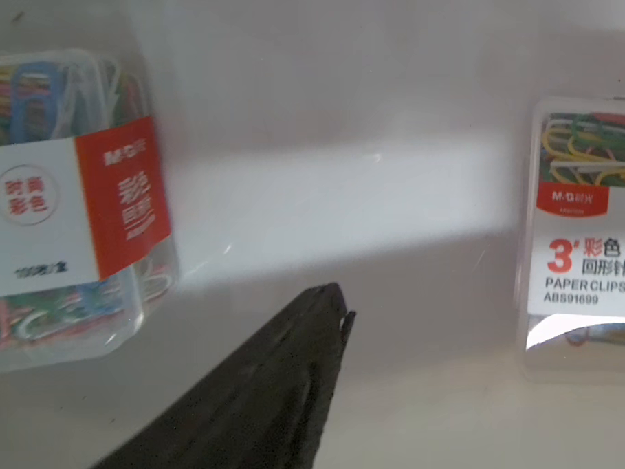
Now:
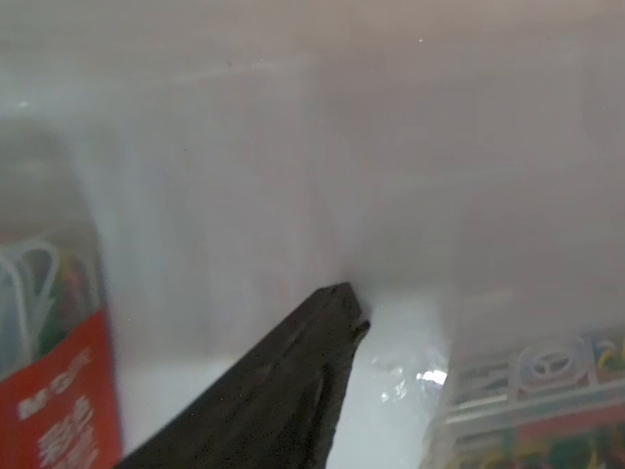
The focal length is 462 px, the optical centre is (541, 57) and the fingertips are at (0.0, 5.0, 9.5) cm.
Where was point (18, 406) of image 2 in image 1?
[104, 155]
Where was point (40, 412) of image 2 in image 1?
[118, 164]
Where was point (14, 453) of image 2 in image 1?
[104, 187]
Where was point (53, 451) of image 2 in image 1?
[128, 195]
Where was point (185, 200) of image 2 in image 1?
[212, 34]
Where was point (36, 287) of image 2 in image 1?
[107, 82]
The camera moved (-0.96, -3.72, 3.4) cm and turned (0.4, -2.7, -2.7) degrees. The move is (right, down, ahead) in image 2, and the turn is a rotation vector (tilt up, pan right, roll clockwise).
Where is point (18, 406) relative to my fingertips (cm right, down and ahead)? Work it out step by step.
In image 1: (104, 155)
Lens distortion: small
Corrected for the turn = (104, 155) rotated by (-0.4, 2.7, 2.7) degrees = (139, 135)
Shift in y = 135 − 406 = -271 px
Pixels from centre = 135 − 57 = 78 px
Depth = (focal length × move down − pixels from centre × move ahead) / shift = (462 × (-3.72) − 78 × 3.4) / (-271) = (-1718.64 − 265.2) / (-271) = -1983.84 / (-271) = 7.3 cm
Right of the camera ≈ -8.3 cm
Down from the camera ≈ 5.2 cm
Offset = (right, down, depth) − fingertips = (-8.3, 5.2, 7.3) − (0.0, 5.0, 9.5) = (-8.3, 0.2, -2.2) cm
Between the fingers? no
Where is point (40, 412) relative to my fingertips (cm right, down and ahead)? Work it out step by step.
In image 1: (118, 164)
Lens distortion: small
Corrected for the turn = (118, 164) rotated by (-0.4, 2.7, 2.7) degrees = (151, 144)
Shift in y = 144 − 412 = -268 px
Pixels from centre = 144 − 57 = 87 px
Depth = (focal length × move down − pixels from centre × move ahead) / shift = (462 × (-3.72) − 87 × 3.4) / (-268) = (-1718.64 − 295.8) / (-268) = -2014.44 / (-268) = 7.5 cm
Right of the camera ≈ -8.2 cm
Down from the camera ≈ 5.5 cm
Offset = (right, down, depth) − fingertips = (-8.2, 5.5, 7.5) − (0.0, 5.0, 9.5) = (-8.2, 0.5, -2.0) cm
Between the fingers? no
